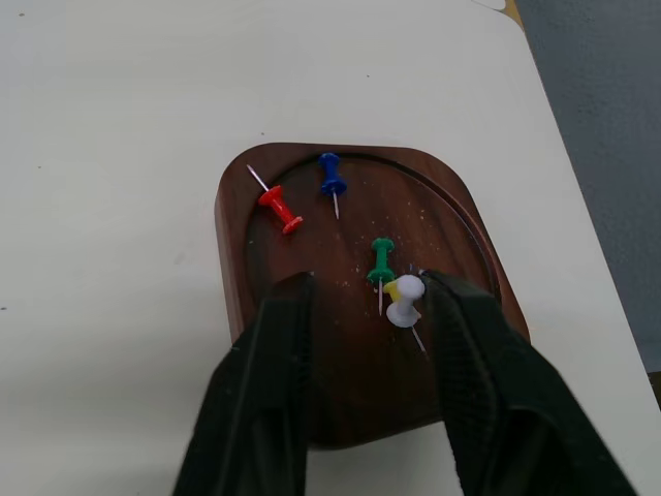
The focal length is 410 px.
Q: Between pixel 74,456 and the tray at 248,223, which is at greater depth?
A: the tray at 248,223
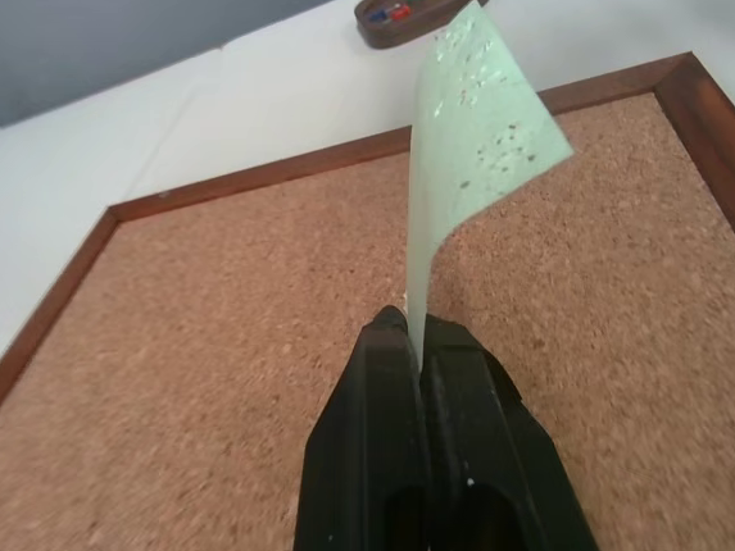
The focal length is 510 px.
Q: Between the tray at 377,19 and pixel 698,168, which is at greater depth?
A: the tray at 377,19
